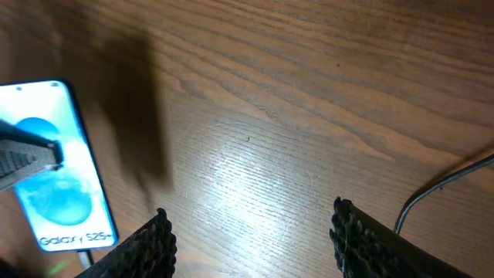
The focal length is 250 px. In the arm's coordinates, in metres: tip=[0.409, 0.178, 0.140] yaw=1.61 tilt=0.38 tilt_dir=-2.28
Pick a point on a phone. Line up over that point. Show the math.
Phone: pixel (60, 194)
Going straight down, the gripper lands at: (289, 148)
Error right in the picture ≈ -0.184 m
Error up in the picture ≈ -0.035 m
Picture right, in the arm's axes = (cos(yaw), sin(yaw)) = (cos(1.61), sin(1.61)) = (-0.039, 0.999)
Picture up, in the arm's axes = (-sin(yaw), cos(yaw)) = (-0.999, -0.039)
Move = error right · picture right + error up · picture up = -0.184 · (-0.039, 0.999) + (-0.035) · (-0.999, -0.039) = (0.042, -0.182) m
New position = tip + move = (0.409, 0.178) + (0.042, -0.182) = (0.451, -0.004) m
Distance to move = √(0.042² + (-0.182)²) = 0.187 m
Lined up already (within 0.02 m)? 0.187 ≥ 0.02, so no
